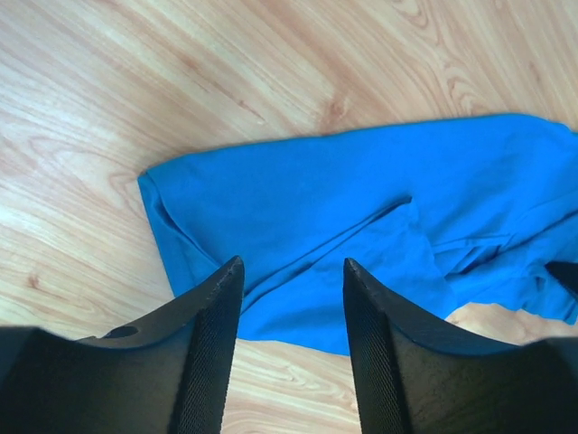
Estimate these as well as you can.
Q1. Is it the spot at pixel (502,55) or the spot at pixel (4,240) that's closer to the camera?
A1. the spot at pixel (4,240)

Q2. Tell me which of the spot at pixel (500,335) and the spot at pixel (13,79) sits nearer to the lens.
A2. the spot at pixel (13,79)

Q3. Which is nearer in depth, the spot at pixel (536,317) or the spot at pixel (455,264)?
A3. the spot at pixel (455,264)

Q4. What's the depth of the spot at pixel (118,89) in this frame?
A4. 19.8 cm

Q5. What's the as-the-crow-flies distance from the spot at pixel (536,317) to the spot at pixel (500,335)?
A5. 6.7 cm

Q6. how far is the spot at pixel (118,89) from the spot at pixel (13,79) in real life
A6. 4.8 cm

